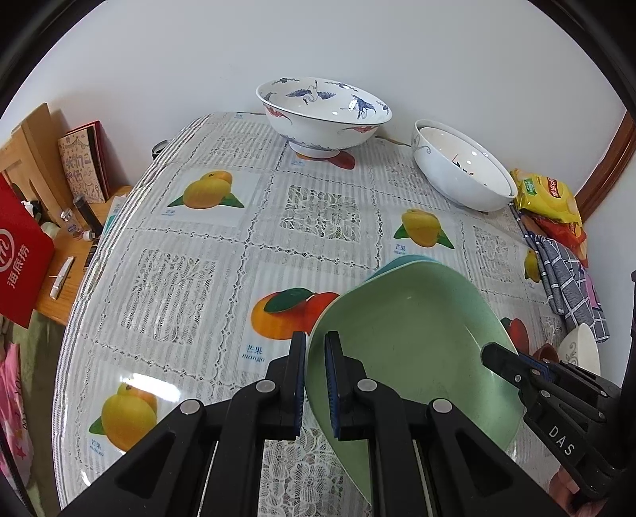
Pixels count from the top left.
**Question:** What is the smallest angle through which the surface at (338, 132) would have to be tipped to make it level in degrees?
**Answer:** 68 degrees

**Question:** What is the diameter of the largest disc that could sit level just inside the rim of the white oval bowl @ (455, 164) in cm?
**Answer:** 19 centimetres

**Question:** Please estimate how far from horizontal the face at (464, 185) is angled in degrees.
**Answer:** 70 degrees

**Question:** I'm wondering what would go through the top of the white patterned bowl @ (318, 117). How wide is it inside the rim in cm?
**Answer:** 17 centimetres

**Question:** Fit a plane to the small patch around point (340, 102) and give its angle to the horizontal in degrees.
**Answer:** 68 degrees

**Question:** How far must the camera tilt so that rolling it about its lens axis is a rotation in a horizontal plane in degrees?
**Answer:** 35 degrees

